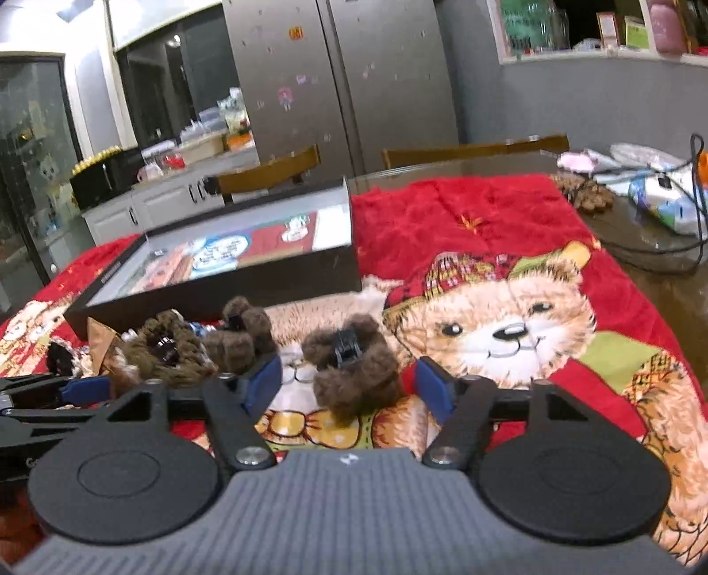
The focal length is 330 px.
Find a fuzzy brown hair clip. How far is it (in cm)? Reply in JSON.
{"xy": [357, 378], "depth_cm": 15.2}
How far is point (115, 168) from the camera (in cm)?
160.7
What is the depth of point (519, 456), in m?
0.05
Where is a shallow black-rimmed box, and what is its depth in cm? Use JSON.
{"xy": [274, 260], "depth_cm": 23.7}
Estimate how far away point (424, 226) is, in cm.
32.6
